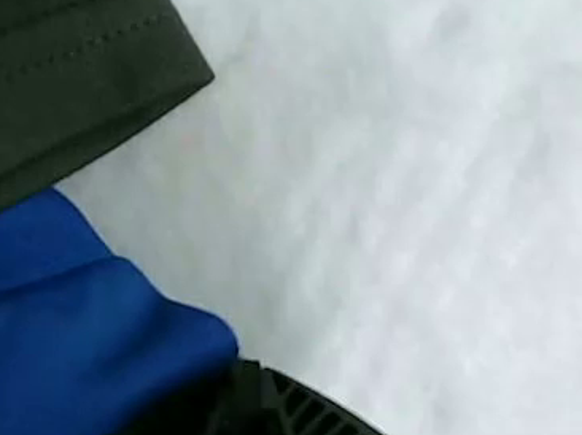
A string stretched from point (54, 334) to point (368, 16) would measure 71 millimetres.
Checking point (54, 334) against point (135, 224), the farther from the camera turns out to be point (135, 224).
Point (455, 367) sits 128 millimetres from the camera.
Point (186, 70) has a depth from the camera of 119 millimetres.
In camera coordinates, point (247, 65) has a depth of 123 millimetres.
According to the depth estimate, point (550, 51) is 123 millimetres from the camera.
